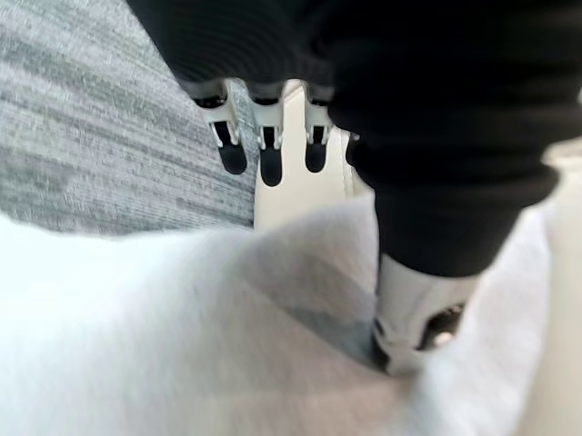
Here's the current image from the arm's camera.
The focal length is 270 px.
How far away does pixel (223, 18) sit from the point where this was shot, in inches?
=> That's 2.4 inches.
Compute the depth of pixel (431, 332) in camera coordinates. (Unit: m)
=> Estimated at 0.104 meters.
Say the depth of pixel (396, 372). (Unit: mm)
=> The depth is 138 millimeters.
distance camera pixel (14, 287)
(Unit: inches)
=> That's 5.4 inches.
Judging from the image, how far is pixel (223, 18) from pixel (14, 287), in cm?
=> Around 16.5 centimeters, point to point.
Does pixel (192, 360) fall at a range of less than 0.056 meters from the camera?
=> No
